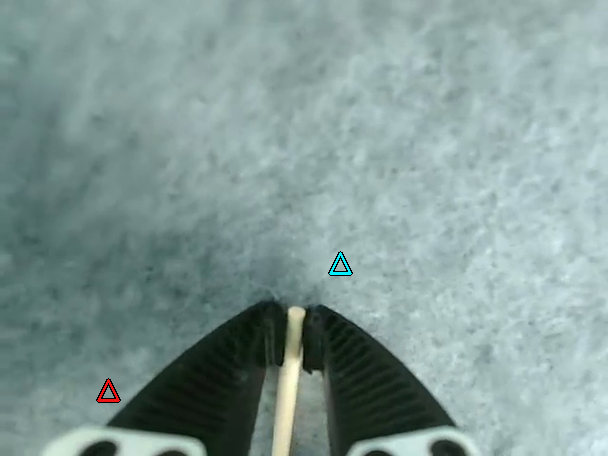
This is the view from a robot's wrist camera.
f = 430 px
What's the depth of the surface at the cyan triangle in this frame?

107 millimeters

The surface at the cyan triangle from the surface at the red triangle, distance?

80 millimeters

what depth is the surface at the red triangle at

127 millimeters

